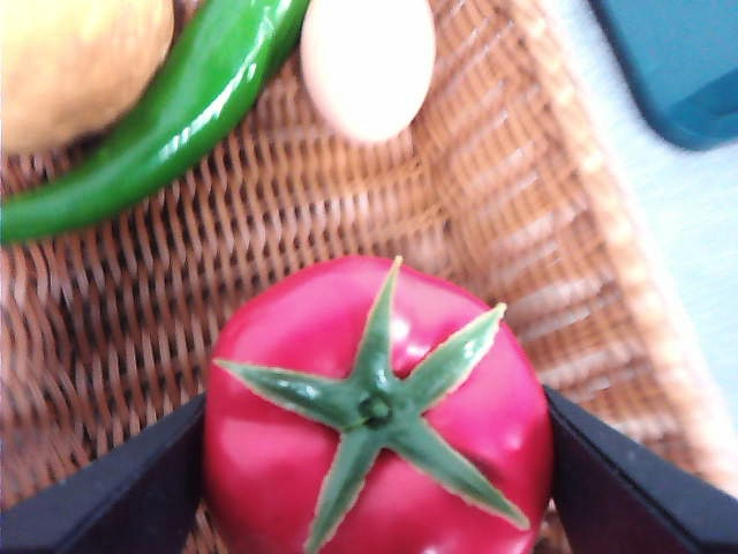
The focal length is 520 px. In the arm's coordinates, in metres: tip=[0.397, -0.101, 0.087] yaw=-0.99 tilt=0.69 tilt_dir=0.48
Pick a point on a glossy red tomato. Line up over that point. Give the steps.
Glossy red tomato: pixel (381, 416)
Going straight down, the gripper lands at: (381, 403)
Gap right in the image ≈ -0.002 m
Gap up in the image ≈ -0.005 m
Image right, in the arm's axes = (cos(yaw), sin(yaw)) = (cos(-0.99), sin(-0.99)) = (0.549, -0.836)
Image up, in the arm's axes = (-sin(yaw), cos(yaw)) = (0.836, 0.549)
Move = gap right × image right + gap up × image up = -0.002 × (0.549, -0.836) + (-0.005) × (0.836, 0.549) = (-0.005, -0.001) m
New position = tip + move = (0.397, -0.101) + (-0.005, -0.001) = (0.392, -0.102) m
Length of the move = √((-0.005)² + (-0.001)²) = 0.005 m
Lined up before moving (within 0.02 m)? 0.005 < 0.02, so yes
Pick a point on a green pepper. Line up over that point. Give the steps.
Green pepper: pixel (174, 115)
Going straight down, the gripper lands at: (381, 403)
Gap right in the image ≈ -0.062 m
Gap up in the image ≈ 0.088 m
Image right, in the arm's axes = (cos(yaw), sin(yaw)) = (cos(-0.99), sin(-0.99)) = (0.549, -0.836)
Image up, in the arm's axes = (-sin(yaw), cos(yaw)) = (0.836, 0.549)
Move = gap right × image right + gap up × image up = -0.062 × (0.549, -0.836) + 0.088 × (0.836, 0.549) = (0.040, 0.100) m
New position = tip + move = (0.397, -0.101) + (0.040, 0.100) = (0.437, -0.001) m
Length of the move = √(0.040² + 0.100²) = 0.108 m
Lined up before moving (within 0.02 m)? 0.108 ≥ 0.02, so no
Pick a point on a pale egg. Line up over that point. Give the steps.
Pale egg: pixel (368, 58)
Going straight down, the gripper lands at: (381, 403)
Gap right in the image ≈ -0.002 m
Gap up in the image ≈ 0.104 m
Image right, in the arm's axes = (cos(yaw), sin(yaw)) = (cos(-0.99), sin(-0.99)) = (0.549, -0.836)
Image up, in the arm's axes = (-sin(yaw), cos(yaw)) = (0.836, 0.549)
Move = gap right × image right + gap up × image up = -0.002 × (0.549, -0.836) + 0.104 × (0.836, 0.549) = (0.086, 0.059) m
New position = tip + move = (0.397, -0.101) + (0.086, 0.059) = (0.483, -0.042) m
Length of the move = √(0.086² + 0.059²) = 0.104 m
Lined up before moving (within 0.02 m)? 0.104 ≥ 0.02, so no
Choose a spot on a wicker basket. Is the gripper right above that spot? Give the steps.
Wicker basket: pixel (347, 197)
Going straight down, the gripper lands at: (381, 403)
Gap right in the image ≈ -0.009 m
Gap up in the image ≈ 0.076 m
Image right, in the arm's axes = (cos(yaw), sin(yaw)) = (cos(-0.99), sin(-0.99)) = (0.549, -0.836)
Image up, in the arm's axes = (-sin(yaw), cos(yaw)) = (0.836, 0.549)
Move = gap right × image right + gap up × image up = -0.009 × (0.549, -0.836) + 0.076 × (0.836, 0.549) = (0.059, 0.049) m
New position = tip + move = (0.397, -0.101) + (0.059, 0.049) = (0.456, -0.052) m
Length of the move = √(0.059² + 0.049²) = 0.077 m
Lined up (within 0.02 m)? 0.077 ≥ 0.02, so no
